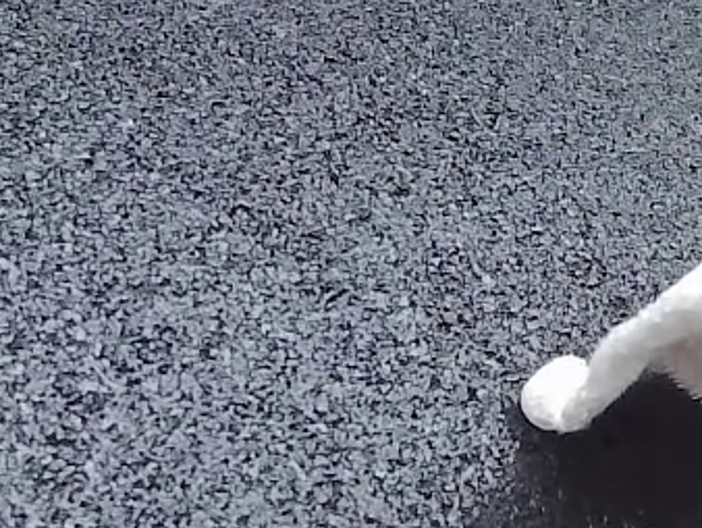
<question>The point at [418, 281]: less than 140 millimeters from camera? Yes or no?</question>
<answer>no</answer>
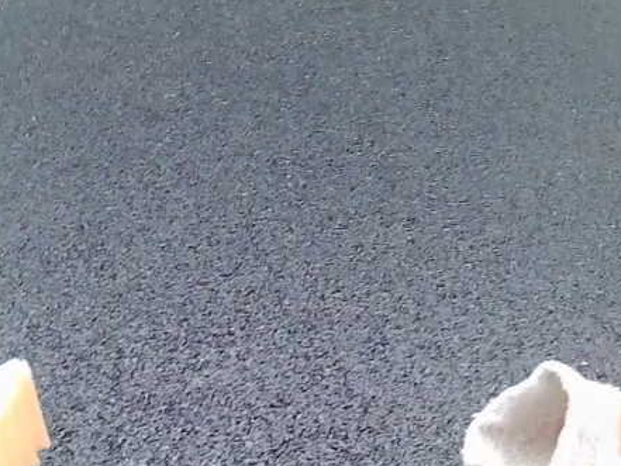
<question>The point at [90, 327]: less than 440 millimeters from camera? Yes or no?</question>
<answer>yes</answer>
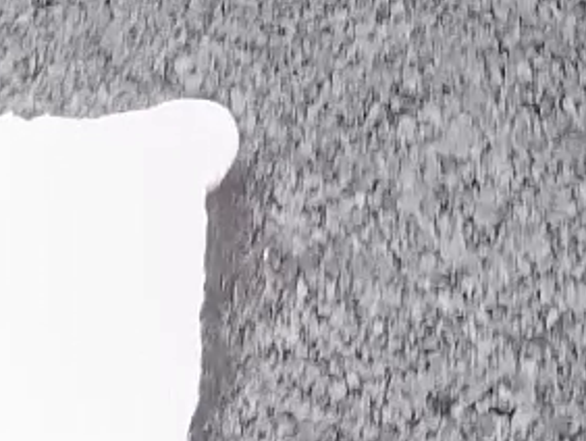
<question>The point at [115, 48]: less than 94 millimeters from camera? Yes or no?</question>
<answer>no</answer>
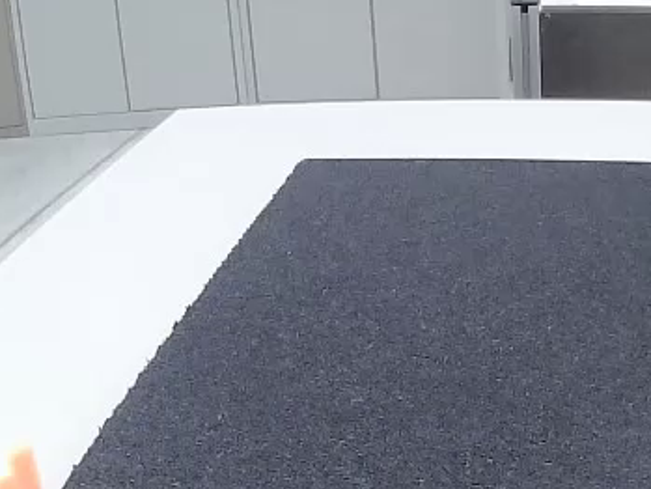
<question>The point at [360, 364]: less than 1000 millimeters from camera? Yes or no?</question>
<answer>yes</answer>
